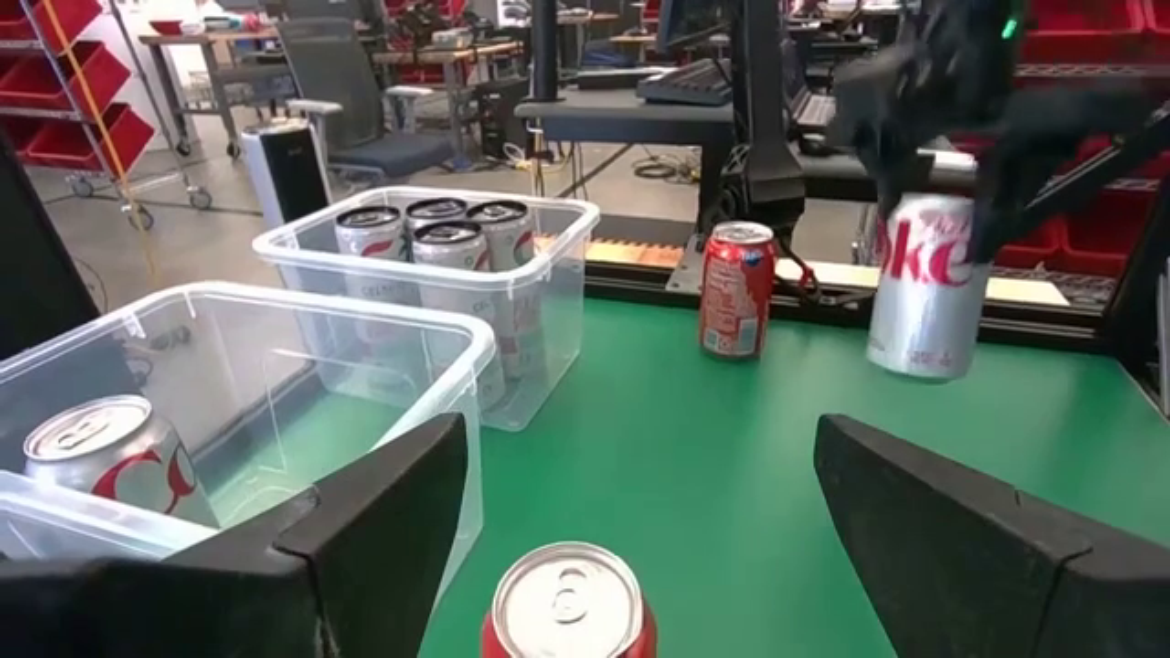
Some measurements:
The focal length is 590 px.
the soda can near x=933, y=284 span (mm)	121
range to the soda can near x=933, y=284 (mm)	386
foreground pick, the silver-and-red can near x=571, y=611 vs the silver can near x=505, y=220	silver-and-red can
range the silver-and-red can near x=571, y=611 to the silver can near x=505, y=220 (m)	0.34
